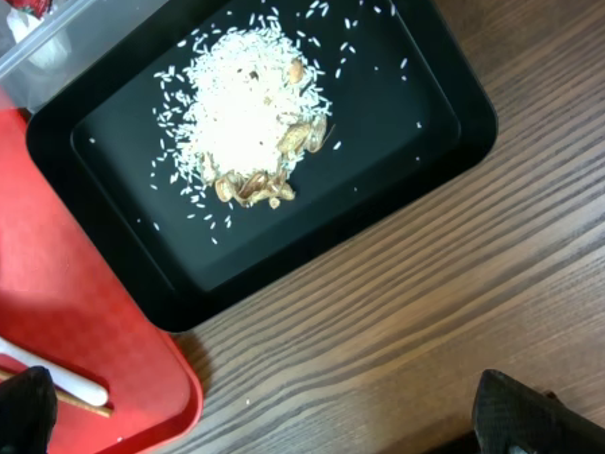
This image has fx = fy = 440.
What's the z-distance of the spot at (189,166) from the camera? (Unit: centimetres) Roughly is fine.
~32 centimetres.
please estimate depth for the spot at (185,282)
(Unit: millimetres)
~346 millimetres.
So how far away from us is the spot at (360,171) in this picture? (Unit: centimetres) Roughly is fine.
~32 centimetres.
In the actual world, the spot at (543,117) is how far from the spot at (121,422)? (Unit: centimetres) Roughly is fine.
~42 centimetres.
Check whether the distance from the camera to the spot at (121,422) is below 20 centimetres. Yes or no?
No.
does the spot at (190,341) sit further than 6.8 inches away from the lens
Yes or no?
Yes.
